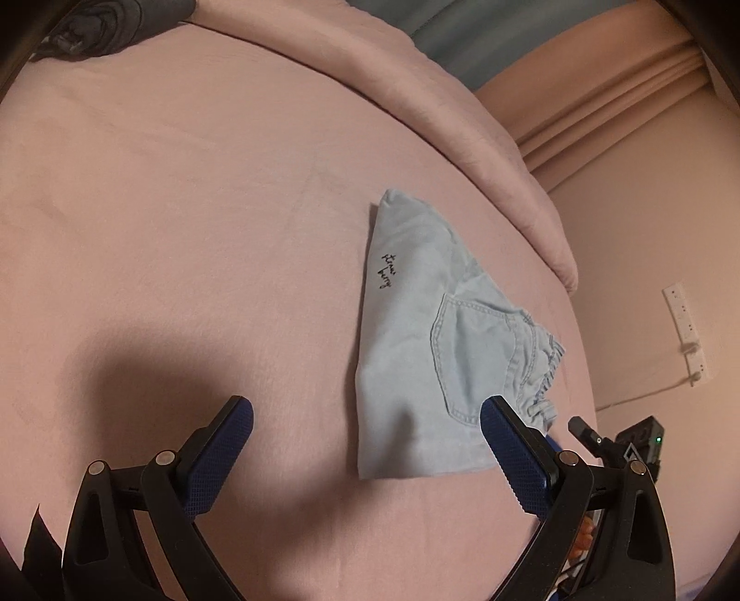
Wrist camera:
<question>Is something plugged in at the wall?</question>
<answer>Yes, something is plugged in there.</answer>
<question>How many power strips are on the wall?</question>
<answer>There is one power strip on the wall.</answer>
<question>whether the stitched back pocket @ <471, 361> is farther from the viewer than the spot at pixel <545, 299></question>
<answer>No</answer>
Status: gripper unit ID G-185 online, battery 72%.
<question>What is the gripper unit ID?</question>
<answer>G-185</answer>
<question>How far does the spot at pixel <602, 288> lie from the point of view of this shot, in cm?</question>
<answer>Approx. 85.4 cm</answer>
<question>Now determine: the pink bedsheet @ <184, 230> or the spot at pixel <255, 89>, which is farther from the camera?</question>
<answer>The spot at pixel <255, 89></answer>
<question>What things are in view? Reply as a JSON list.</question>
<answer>["light-blue denim garment", "pink bedsheet", "dark rolled cloth", "curtains", "power strip", "cable", "wall", "gripper fingers"]</answer>
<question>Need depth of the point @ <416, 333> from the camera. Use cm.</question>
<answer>Approx. 17.3 cm</answer>
